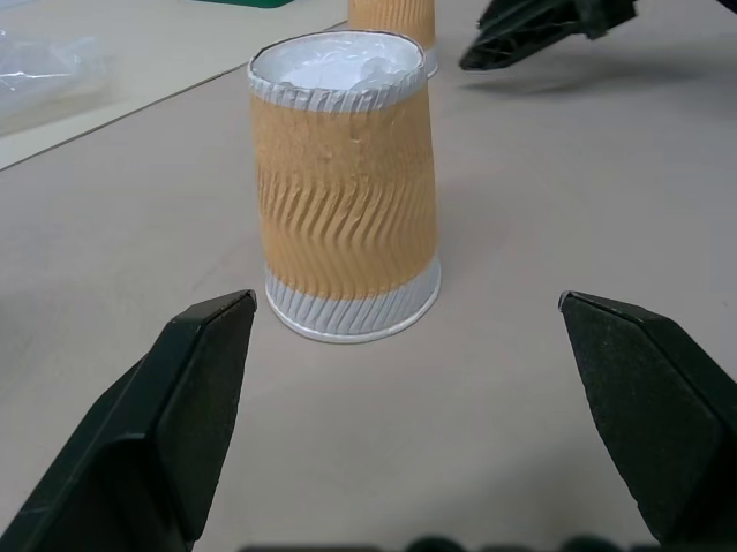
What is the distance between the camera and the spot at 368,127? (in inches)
5.0 inches
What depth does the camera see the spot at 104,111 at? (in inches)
12.5 inches
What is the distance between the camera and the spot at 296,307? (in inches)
6.6 inches
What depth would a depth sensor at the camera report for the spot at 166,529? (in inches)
2.5 inches
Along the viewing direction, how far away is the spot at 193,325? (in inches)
2.9 inches
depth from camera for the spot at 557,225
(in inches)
8.2 inches
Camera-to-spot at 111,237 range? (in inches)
8.5 inches
